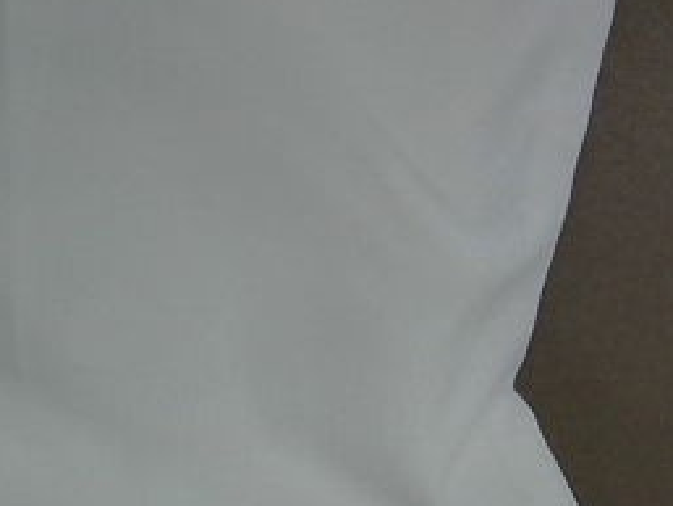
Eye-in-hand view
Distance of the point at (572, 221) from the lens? 272mm.
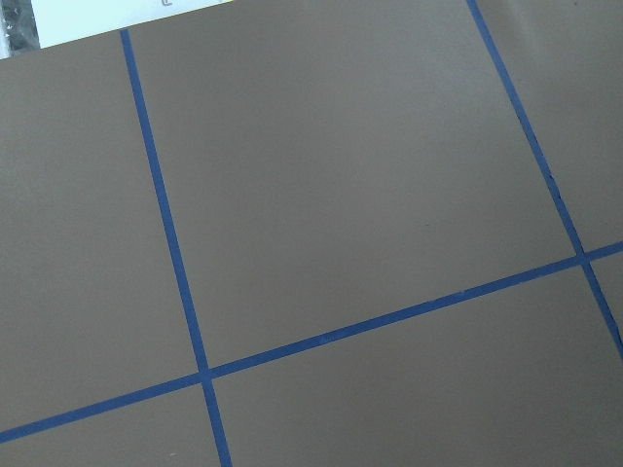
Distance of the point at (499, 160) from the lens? 487mm.
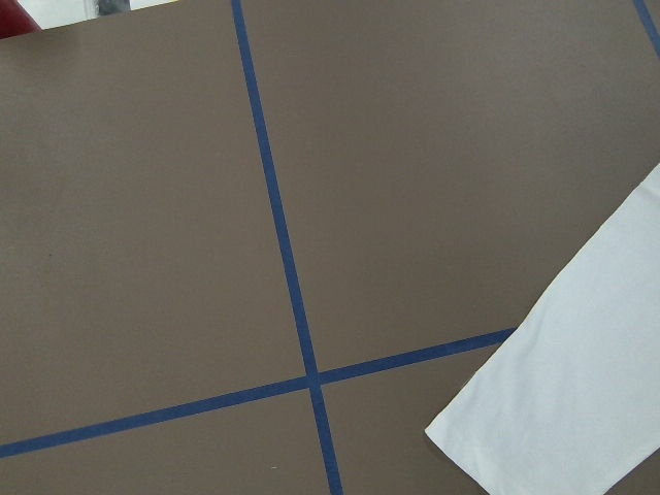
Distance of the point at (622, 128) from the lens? 449mm.
